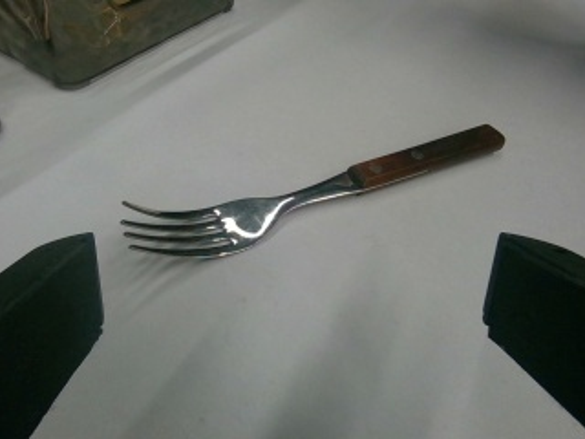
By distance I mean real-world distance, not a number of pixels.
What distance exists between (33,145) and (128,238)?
6.9cm

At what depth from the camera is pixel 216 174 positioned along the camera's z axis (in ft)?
0.588

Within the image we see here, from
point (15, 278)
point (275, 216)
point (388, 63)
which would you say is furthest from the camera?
point (388, 63)

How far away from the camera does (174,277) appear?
0.143m

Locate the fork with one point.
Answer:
(298,194)

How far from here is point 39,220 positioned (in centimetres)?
14.5

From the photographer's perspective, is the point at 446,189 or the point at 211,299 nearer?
the point at 211,299

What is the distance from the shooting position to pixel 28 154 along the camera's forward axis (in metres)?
0.164

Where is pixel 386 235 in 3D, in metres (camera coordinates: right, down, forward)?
(0.040, 0.007, 0.177)

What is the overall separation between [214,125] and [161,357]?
0.392ft

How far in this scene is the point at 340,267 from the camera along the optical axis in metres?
0.161

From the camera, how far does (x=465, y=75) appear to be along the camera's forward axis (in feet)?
0.939

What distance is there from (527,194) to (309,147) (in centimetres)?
11.5

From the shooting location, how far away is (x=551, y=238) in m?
0.197

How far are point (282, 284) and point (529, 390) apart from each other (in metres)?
0.093

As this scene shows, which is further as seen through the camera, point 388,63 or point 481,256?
point 388,63

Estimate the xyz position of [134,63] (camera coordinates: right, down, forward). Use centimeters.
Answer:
(-9.1, -9.0, 21.9)

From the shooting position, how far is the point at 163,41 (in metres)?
0.238
